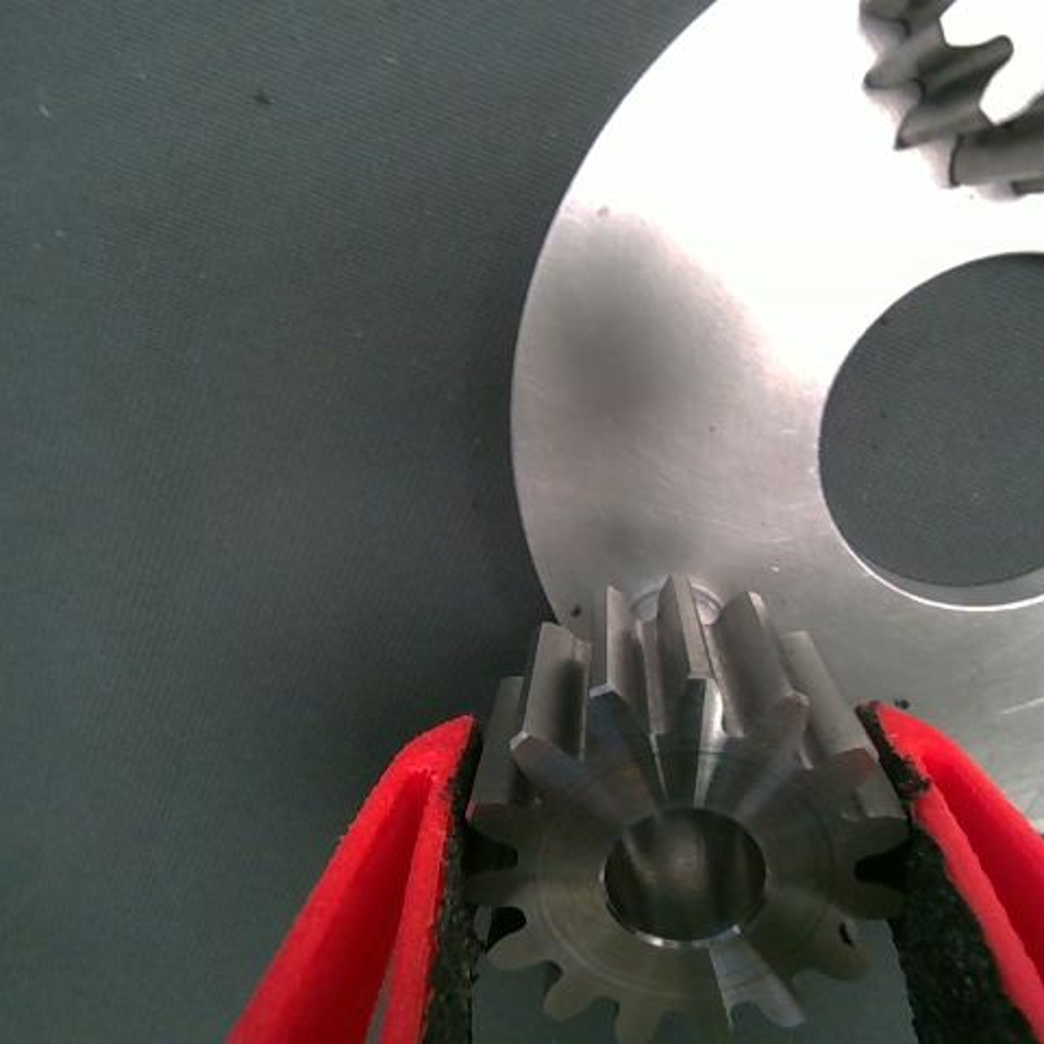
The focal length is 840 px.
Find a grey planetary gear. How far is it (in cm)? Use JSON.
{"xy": [686, 858], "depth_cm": 8.3}
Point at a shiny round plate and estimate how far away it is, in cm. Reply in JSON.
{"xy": [677, 414], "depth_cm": 11.1}
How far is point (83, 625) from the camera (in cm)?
13.1
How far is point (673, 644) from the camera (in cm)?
8.6
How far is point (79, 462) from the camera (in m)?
0.122
